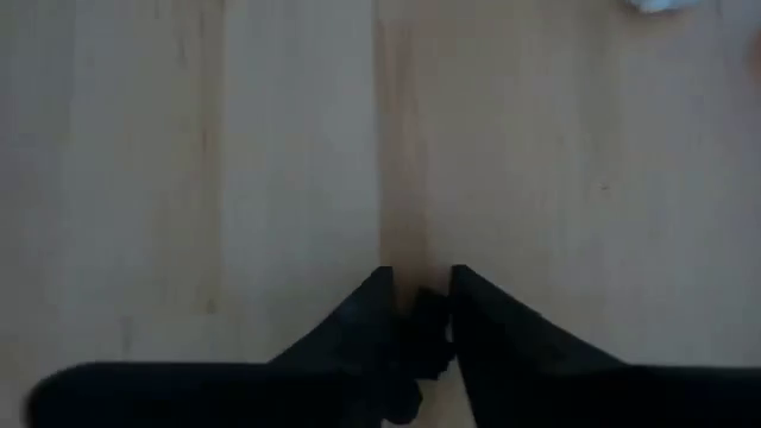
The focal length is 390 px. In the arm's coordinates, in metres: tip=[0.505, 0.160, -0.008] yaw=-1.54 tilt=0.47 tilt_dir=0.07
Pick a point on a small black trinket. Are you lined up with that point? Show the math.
Small black trinket: pixel (427, 312)
Spot straight below the gripper: (420, 281)
Error right in the image ≈ 0.001 m
Error up in the image ≈ -0.007 m
Image right, in the arm's axes = (cos(yaw), sin(yaw)) = (cos(-1.54), sin(-1.54)) = (0.031, -1.000)
Image up, in the arm's axes = (-sin(yaw), cos(yaw)) = (1.000, 0.031)
Move = error right · image right + error up · image up = 0.001 · (0.031, -1.000) + (-0.007) · (1.000, 0.031) = (-0.007, -0.001) m
Target = tip + move = (0.505, 0.160) + (-0.007, -0.001) = (0.498, 0.159) m
Length of the move = √((-0.007)² + (-0.001)²) = 0.007 m
Lined up (within 0.02 m)? 0.007 < 0.02, so yes
